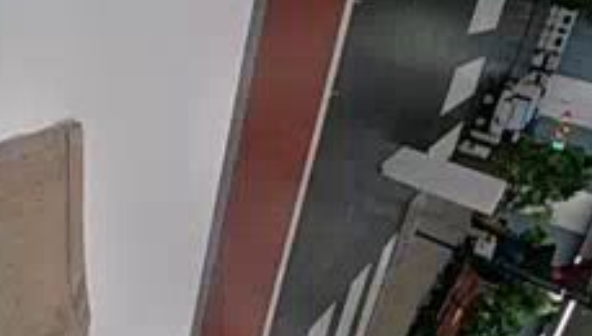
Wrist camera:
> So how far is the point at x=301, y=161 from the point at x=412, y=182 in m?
2.00 m
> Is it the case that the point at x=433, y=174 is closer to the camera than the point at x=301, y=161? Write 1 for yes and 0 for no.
0
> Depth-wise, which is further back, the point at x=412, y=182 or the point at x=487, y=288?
the point at x=487, y=288
